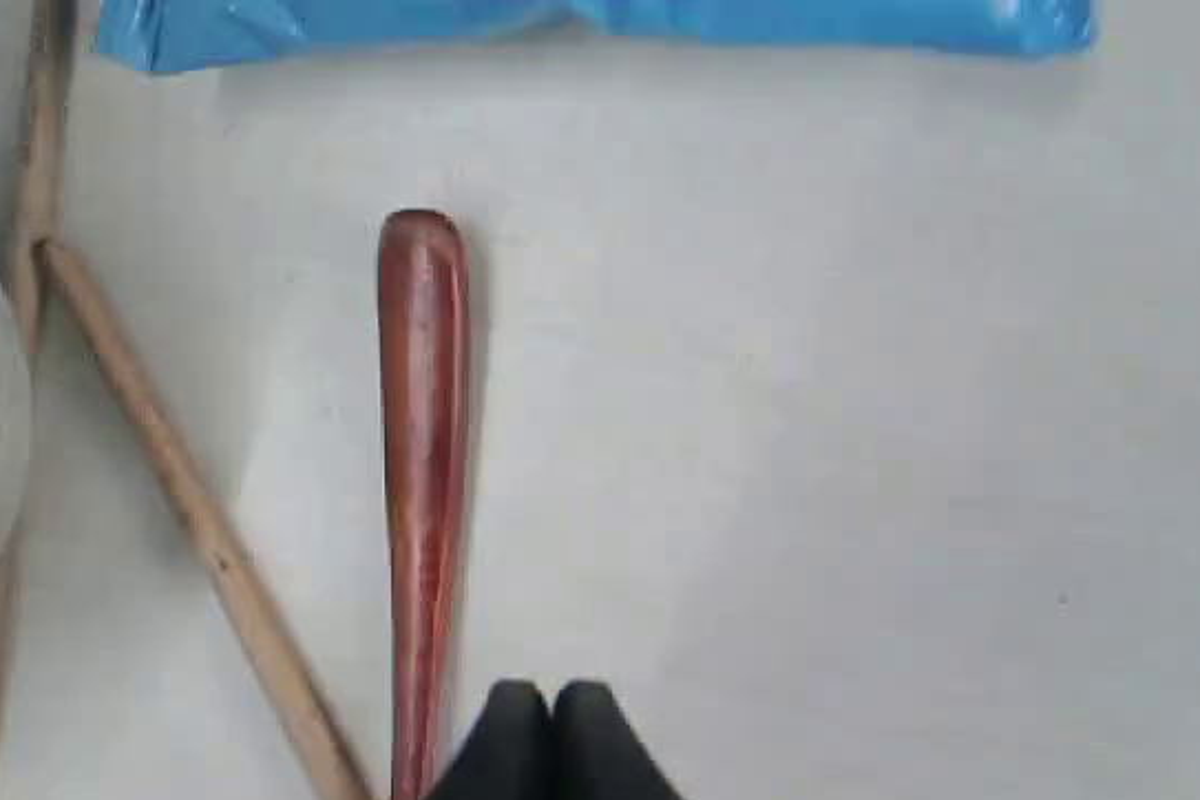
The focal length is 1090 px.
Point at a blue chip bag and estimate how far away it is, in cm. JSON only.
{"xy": [153, 34], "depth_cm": 15.1}
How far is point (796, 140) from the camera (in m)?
0.162
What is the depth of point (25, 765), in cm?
20.9
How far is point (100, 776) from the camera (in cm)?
20.6
